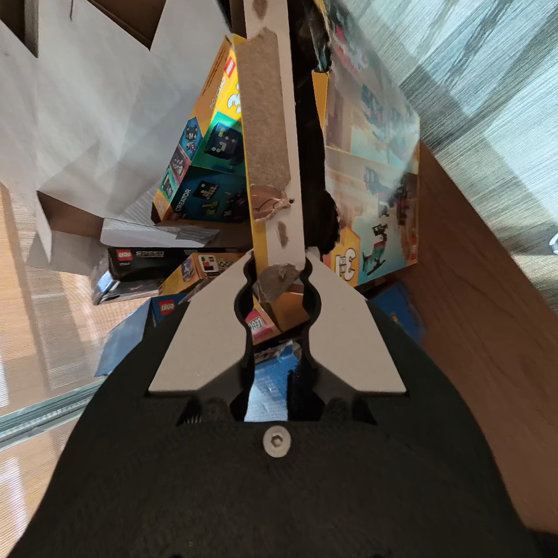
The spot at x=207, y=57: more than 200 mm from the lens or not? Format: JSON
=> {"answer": true}
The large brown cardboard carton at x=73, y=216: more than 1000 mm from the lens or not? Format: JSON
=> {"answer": false}
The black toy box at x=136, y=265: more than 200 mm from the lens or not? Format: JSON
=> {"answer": true}
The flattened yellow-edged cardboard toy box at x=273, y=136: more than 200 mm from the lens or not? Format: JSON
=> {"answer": false}
